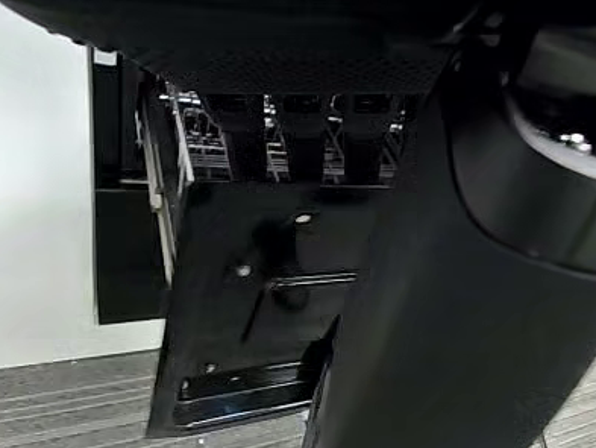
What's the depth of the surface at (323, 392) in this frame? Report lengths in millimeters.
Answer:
102 mm.
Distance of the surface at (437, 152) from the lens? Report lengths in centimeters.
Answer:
6.6 cm.
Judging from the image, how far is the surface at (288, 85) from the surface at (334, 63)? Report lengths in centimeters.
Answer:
1.2 cm.
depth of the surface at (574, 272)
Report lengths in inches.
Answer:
2.4 in.
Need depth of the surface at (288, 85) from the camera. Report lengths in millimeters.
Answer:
75 mm.
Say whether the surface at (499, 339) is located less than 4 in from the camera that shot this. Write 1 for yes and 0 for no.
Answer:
1
